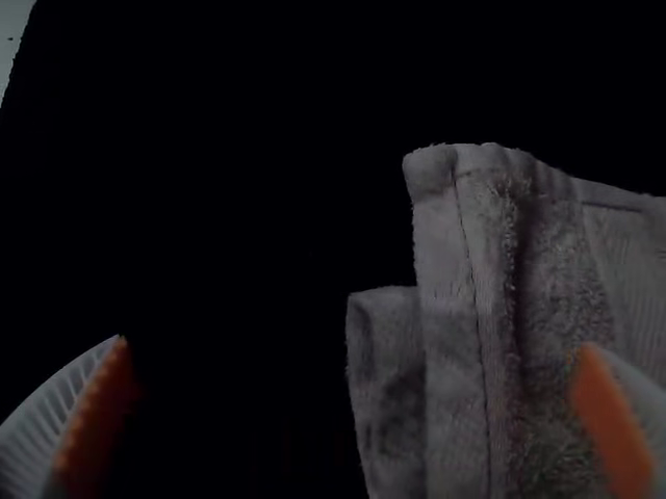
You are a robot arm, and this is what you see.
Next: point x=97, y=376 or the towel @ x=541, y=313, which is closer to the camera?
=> point x=97, y=376
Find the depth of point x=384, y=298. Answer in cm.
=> 15.3cm
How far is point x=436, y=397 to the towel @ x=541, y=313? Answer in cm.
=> 4.0cm
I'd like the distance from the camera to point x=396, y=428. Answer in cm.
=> 14.7cm
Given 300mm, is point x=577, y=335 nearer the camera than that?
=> yes
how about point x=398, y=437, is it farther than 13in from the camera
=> no
